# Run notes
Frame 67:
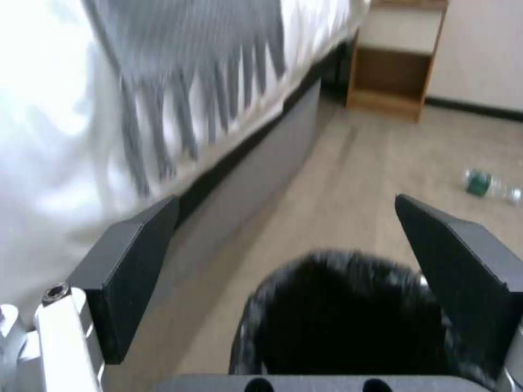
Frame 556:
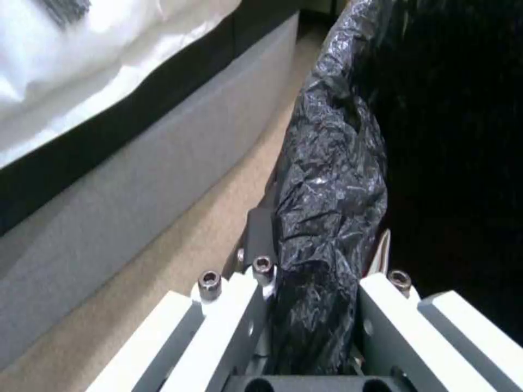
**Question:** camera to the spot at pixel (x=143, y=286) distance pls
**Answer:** The spot at pixel (x=143, y=286) sits about 47.3 centimetres away.

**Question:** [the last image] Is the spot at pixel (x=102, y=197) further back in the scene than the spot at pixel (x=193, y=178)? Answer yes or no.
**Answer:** No

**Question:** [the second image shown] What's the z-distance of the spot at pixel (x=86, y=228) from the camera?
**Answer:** The spot at pixel (x=86, y=228) sits about 39.8 centimetres away.

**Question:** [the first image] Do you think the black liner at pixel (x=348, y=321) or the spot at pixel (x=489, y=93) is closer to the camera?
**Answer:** It looks like the black liner at pixel (x=348, y=321) is nearer.

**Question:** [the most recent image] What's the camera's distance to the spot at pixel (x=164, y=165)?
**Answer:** It's roughly 47.7 centimetres from the lens.

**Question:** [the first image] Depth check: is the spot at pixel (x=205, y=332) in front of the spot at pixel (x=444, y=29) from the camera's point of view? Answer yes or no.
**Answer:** Yes

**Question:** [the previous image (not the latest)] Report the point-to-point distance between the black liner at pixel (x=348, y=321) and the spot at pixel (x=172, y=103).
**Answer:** About 29.2 centimetres apart.

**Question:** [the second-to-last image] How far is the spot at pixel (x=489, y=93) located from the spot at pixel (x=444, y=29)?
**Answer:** 37.2 centimetres

